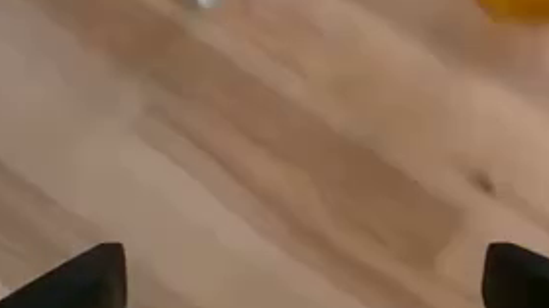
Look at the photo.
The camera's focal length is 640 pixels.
depth from camera for point (x=212, y=138)
Use centimetres. Digits only. -> 33.2
Find the distance between point (x=140, y=193) and point (x=428, y=79). Use centimetres. Digits only. -> 16.1
How far away does point (x=428, y=79) sit from the point where this was shot? Use centimetres. Digits only. -> 32.5
Tell me how far into the scene point (x=197, y=175) sits, measured from the camera. Use centimetres. Digits only. -> 33.0
What distance separates point (x=140, y=193) from the camera? Use centimetres. Digits only. -> 33.2
What's the 3D distance point (x=65, y=26) to point (x=197, y=175)? Use centimetres. Digits only. -> 11.2
